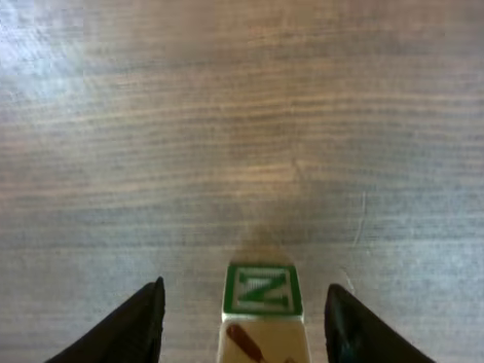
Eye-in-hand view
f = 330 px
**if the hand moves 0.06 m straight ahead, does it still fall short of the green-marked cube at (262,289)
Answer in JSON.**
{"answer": false}

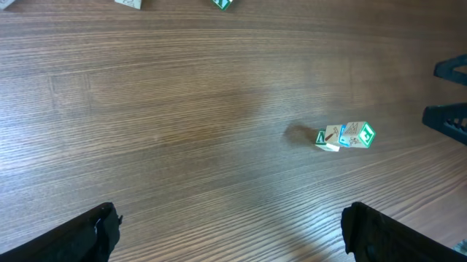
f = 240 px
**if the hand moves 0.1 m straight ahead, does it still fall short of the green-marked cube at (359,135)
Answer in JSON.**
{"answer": true}

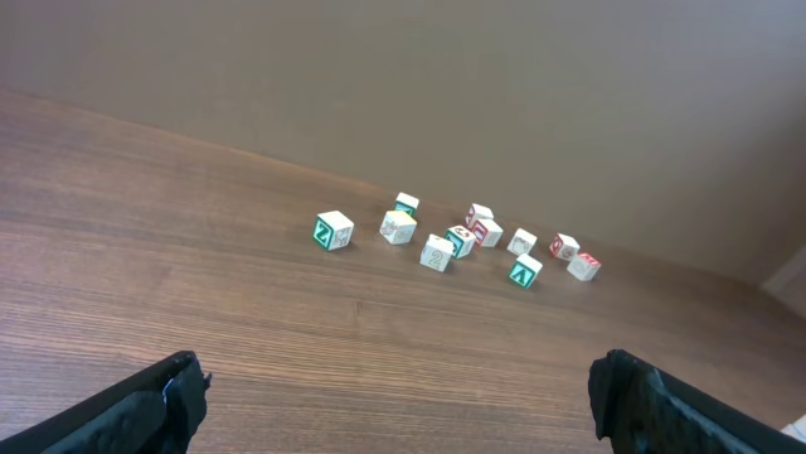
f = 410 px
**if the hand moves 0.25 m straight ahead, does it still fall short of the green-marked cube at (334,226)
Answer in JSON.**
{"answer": true}

